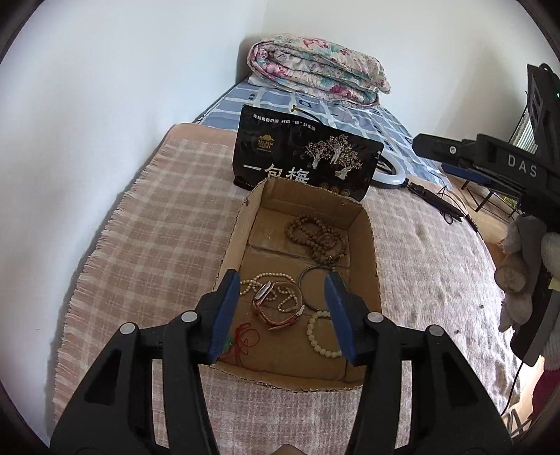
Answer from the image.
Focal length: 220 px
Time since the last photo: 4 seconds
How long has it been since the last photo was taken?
It has been 4 seconds since the last photo.
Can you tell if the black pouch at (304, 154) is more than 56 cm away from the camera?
No
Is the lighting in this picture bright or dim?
Bright and fairly even
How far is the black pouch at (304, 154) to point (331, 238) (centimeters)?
13.9 cm
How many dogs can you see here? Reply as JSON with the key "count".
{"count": 0}
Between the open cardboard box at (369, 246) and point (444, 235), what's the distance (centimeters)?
32.9 cm
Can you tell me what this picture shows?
A black gripper is over an open cardboard box holding bracelets and bead strings, with a black decorated item behind it and a folded floral quilt in the background.
